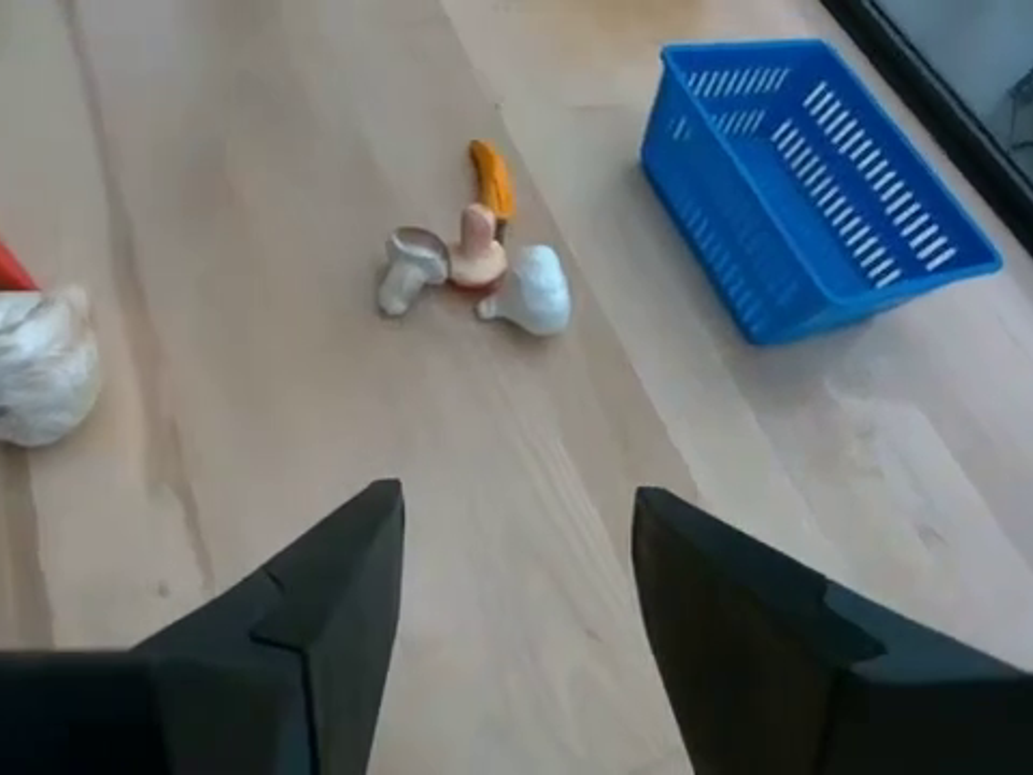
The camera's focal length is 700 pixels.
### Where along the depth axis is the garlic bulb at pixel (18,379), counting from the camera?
0.203 metres

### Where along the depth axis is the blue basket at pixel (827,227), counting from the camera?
0.377 metres

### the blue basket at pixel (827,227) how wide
0.118 metres

